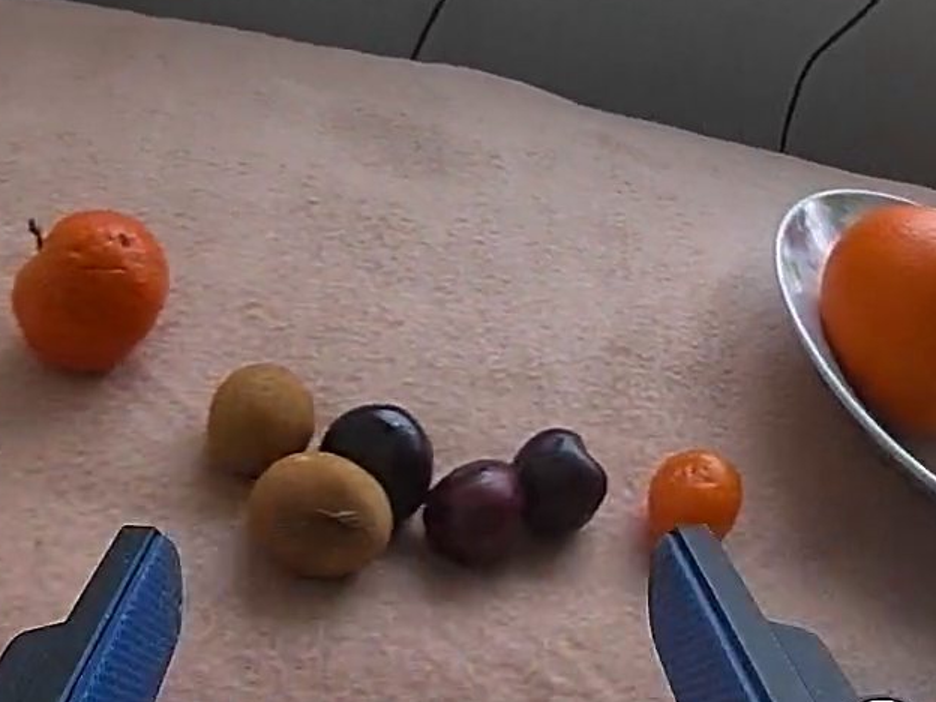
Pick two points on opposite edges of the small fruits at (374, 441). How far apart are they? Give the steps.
Real span ≈ 2.7 cm
Edge pixels: (345, 412), (427, 494)
Span in pixels = √((427 − 345)² + (494 − 412)²) = 116 px
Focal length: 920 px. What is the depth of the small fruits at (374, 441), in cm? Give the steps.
Distance = focal length × real span ÷ span in pixels = 920 × 2.7 ÷ 116 = 21.4 cm
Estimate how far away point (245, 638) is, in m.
0.177
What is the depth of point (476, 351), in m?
0.264
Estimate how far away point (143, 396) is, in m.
0.224
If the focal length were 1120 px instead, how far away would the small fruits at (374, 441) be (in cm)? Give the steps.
Distance = focal length × real span ÷ span in pixels = 1120 × 2.7 ÷ 116 = 26.1 cm
